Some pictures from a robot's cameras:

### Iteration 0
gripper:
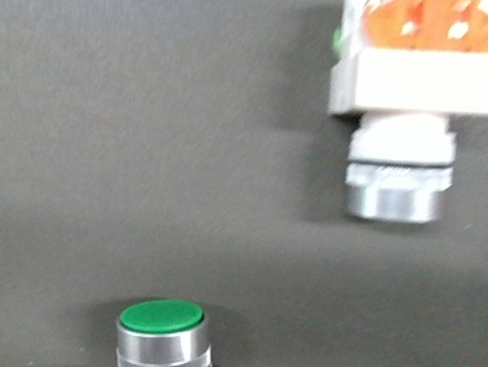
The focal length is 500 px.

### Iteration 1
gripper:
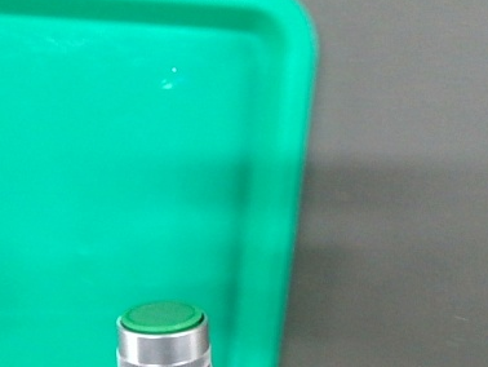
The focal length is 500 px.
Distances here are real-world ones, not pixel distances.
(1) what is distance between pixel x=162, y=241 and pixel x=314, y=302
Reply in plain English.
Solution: The distance separating pixel x=162, y=241 and pixel x=314, y=302 is roughly 11.5 centimetres.
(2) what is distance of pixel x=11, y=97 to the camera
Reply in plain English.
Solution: Along the camera's viewing axis, pixel x=11, y=97 is 29.6 centimetres out.
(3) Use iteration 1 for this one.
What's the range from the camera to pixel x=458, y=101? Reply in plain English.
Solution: Pixel x=458, y=101 has a depth from the camera of 32.7 centimetres.
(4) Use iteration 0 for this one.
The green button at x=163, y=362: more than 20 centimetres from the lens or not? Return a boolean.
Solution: false
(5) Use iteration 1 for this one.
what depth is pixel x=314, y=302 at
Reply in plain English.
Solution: Measured from the camera, pixel x=314, y=302 is 34.9 centimetres away.
